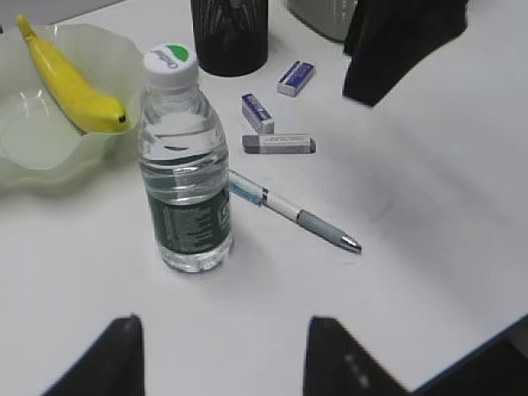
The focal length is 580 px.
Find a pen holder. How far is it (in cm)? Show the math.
Pixel: (231, 16)
Edge pixels: (191, 6), (267, 8)
Apparent size = √((267 − 191)² + (8 − 6)²) = 76 px
True size ≈ 7.4 cm
Distance = focal length × true size ÷ apparent size = 580 × 7.4 ÷ 76 = 56.5 cm
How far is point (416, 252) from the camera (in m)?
0.436
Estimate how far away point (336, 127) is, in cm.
53.8
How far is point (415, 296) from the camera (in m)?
0.410
